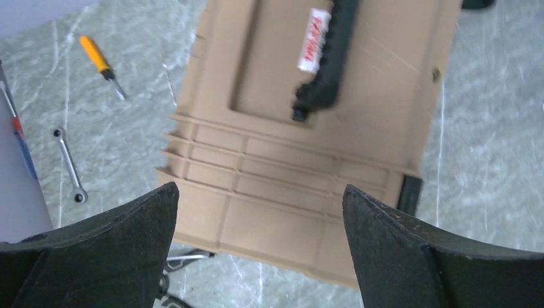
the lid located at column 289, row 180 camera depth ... 0.24 m
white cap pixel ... white cap not visible
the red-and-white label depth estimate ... 0.26 m
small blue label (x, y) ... small blue label not visible
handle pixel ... column 323, row 67
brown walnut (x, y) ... not found
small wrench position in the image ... column 69, row 165
